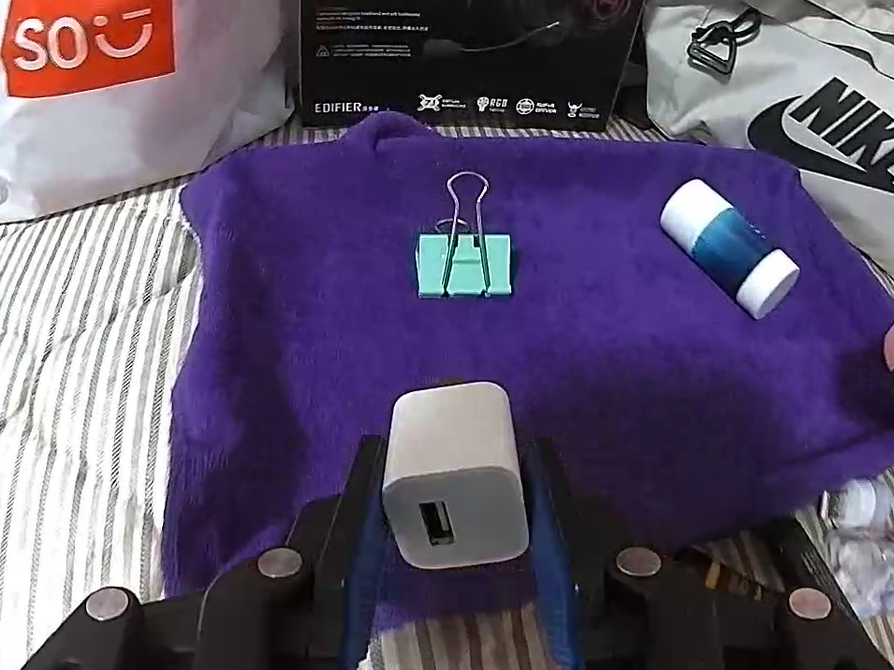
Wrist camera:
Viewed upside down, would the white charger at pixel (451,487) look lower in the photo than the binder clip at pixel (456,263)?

no

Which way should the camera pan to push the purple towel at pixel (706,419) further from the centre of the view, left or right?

left

